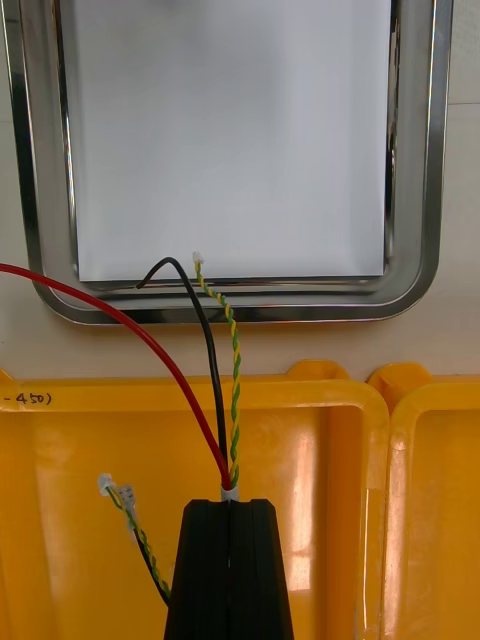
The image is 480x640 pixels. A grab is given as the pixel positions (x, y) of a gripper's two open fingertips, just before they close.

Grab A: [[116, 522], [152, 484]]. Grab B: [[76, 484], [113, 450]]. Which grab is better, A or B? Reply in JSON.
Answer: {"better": "A", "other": "misses"}

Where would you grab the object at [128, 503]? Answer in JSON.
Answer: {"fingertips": [[96, 469], [151, 522]]}

